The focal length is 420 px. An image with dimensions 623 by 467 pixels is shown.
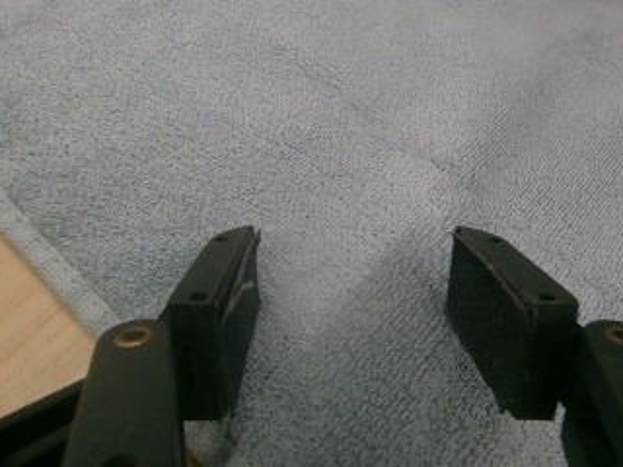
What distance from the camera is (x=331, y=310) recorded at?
100 mm

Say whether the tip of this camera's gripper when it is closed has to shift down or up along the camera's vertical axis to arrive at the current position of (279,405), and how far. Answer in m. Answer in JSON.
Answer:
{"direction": "down", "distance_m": 0.029}

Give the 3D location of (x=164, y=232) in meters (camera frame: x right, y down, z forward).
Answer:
(-0.037, 0.000, 0.107)

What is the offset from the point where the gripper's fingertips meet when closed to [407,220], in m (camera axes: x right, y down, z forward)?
(0.018, -0.011, 0.012)

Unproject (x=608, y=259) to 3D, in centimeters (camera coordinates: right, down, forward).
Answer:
(9.8, 0.9, 13.9)

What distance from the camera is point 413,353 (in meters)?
0.098

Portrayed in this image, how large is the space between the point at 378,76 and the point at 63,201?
12.8cm

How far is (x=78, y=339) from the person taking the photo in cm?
10.2

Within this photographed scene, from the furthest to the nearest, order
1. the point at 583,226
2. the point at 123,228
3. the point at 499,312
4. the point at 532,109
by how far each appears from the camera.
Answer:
the point at 532,109
the point at 583,226
the point at 123,228
the point at 499,312

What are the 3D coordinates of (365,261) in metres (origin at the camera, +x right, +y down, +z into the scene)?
(0.014, 0.007, 0.112)

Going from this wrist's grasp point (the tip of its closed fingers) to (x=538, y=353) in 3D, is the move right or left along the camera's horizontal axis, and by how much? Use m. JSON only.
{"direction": "right", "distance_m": 0.028}

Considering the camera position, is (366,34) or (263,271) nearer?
(263,271)

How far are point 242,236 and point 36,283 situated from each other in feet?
0.190

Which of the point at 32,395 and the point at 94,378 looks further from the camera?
the point at 32,395

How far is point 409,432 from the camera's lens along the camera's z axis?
8.9cm

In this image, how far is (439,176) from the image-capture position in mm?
147

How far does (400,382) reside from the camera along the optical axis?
9.4 centimetres

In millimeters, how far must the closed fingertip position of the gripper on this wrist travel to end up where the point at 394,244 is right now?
14

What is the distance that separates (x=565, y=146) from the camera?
6.84 inches

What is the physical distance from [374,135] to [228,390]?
0.111 meters

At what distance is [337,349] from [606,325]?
0.170 ft

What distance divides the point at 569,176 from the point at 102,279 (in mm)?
168

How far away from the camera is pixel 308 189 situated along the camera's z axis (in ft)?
0.423

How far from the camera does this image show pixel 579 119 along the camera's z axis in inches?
7.24

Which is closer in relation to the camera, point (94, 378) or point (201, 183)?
point (94, 378)

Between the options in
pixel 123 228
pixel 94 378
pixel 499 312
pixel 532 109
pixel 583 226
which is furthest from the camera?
pixel 532 109

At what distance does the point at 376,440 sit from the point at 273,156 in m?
0.088
